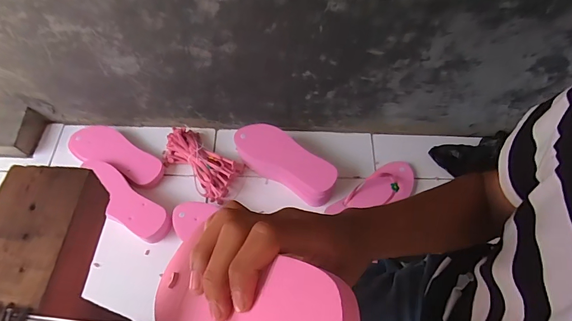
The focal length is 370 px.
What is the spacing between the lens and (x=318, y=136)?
907 millimetres

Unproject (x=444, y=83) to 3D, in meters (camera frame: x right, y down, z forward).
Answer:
(0.328, -0.159, 0.757)

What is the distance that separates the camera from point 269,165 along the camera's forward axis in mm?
797

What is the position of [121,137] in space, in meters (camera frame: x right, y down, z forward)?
(-0.398, -0.056, 0.882)

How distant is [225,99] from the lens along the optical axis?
2.736ft

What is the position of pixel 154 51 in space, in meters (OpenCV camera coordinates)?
(-0.262, -0.218, 0.727)

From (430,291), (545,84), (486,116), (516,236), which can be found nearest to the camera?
(516,236)

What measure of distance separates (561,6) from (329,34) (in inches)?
14.80

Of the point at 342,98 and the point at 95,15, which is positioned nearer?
the point at 95,15

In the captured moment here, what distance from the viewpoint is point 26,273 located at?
0.694ft

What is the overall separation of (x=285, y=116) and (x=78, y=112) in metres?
0.509

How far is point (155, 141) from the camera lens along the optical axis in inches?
36.20

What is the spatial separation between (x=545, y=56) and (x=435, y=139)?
28.1cm

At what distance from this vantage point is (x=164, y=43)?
710 mm

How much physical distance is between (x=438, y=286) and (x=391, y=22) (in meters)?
0.437

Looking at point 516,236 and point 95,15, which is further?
point 95,15

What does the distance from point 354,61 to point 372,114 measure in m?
0.175

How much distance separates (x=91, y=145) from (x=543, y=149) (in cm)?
86.4

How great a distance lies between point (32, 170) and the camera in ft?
0.804

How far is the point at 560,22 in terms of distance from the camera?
2.021 ft

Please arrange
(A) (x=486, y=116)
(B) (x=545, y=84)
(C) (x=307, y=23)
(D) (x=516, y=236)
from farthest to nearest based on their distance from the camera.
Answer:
1. (A) (x=486, y=116)
2. (B) (x=545, y=84)
3. (C) (x=307, y=23)
4. (D) (x=516, y=236)

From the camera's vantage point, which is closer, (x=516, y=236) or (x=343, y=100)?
(x=516, y=236)

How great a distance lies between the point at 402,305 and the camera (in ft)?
1.496
